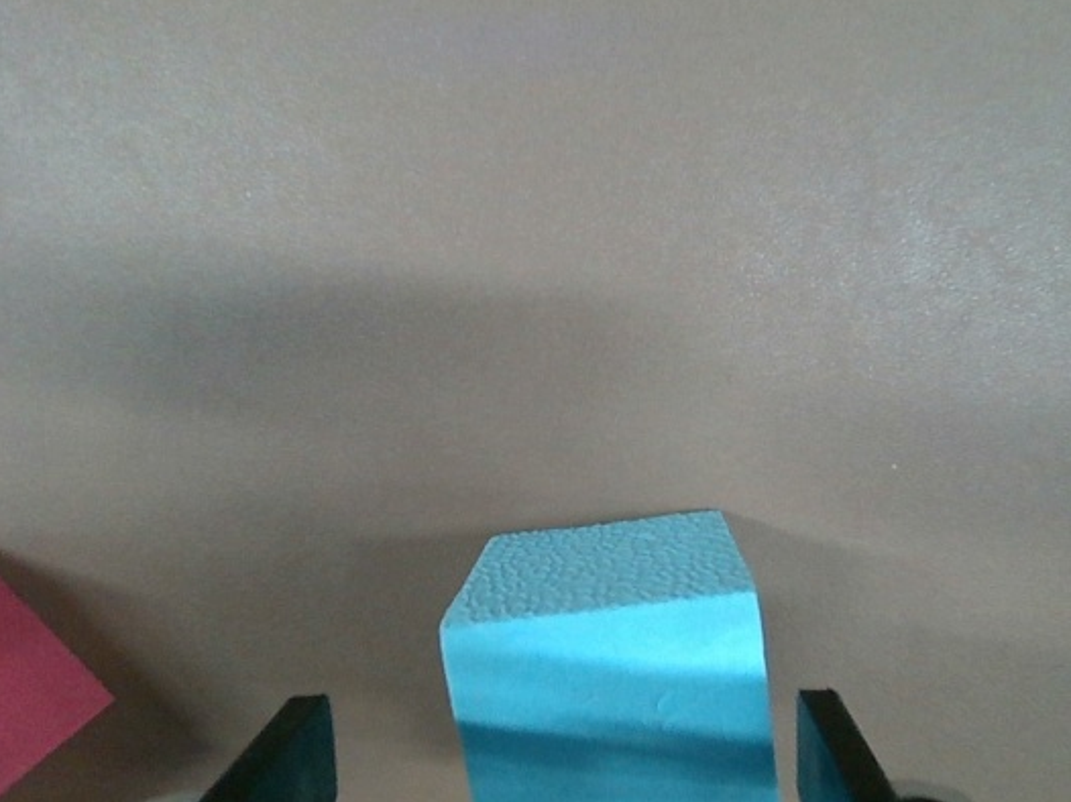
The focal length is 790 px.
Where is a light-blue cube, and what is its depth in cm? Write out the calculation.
Position in the image: (603, 646)
Edges: (462, 732), (767, 698)
Size in pixels = sqrt((767 - 462)^2 + (732 - 698)^2) = 307 px
Real size ≈ 5.6 cm
Depth = focal length * real size / size in pixels = 790 * 5.6 / 307 = 14.4 cm
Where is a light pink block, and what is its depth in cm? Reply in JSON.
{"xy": [29, 693], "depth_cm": 19.3}
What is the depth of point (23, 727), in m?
0.188
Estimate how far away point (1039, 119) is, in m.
0.181
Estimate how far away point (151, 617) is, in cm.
20.6
